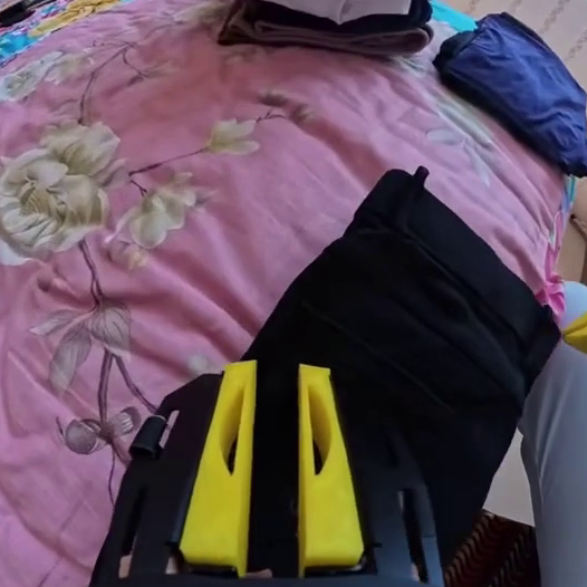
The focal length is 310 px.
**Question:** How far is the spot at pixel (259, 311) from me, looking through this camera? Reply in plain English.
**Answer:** In camera coordinates, the spot at pixel (259, 311) has a depth of 21.5 cm.

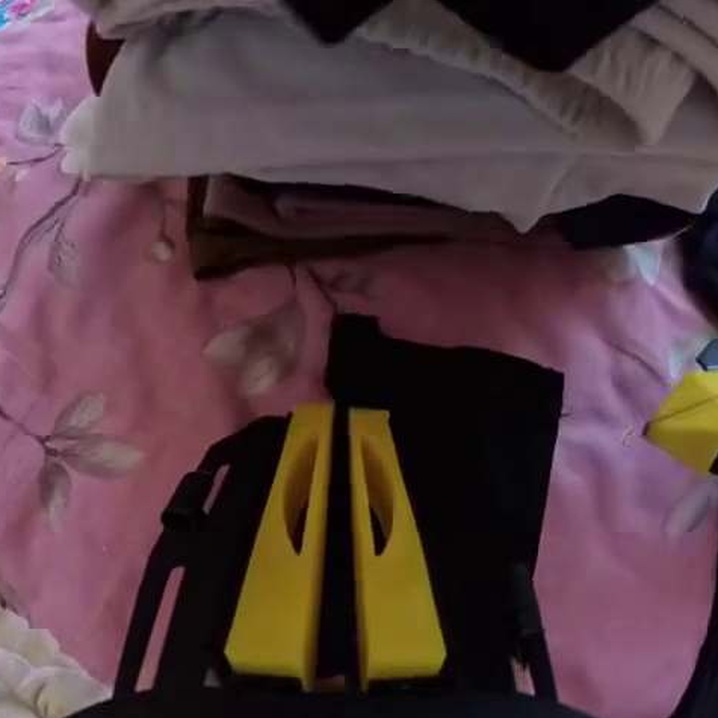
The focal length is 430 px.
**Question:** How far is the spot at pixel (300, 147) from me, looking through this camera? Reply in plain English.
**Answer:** In camera coordinates, the spot at pixel (300, 147) has a depth of 12.3 cm.

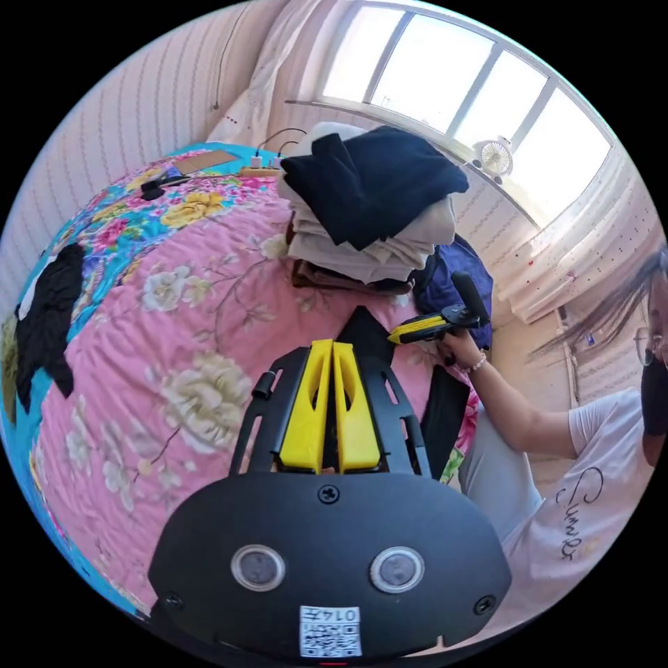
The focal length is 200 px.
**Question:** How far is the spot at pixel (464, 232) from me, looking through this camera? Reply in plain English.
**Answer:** In camera coordinates, the spot at pixel (464, 232) has a depth of 111.6 cm.

